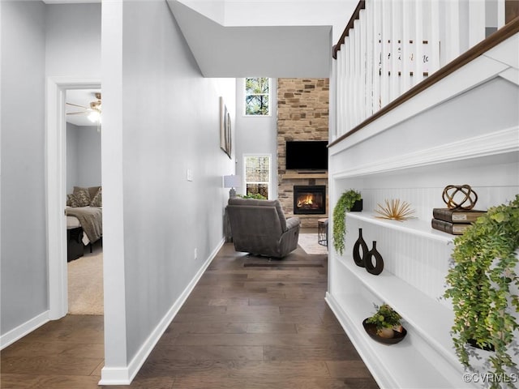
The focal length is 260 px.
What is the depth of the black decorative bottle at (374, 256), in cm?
180.4
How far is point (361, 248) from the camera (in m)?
2.018
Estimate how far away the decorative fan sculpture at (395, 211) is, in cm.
161.7
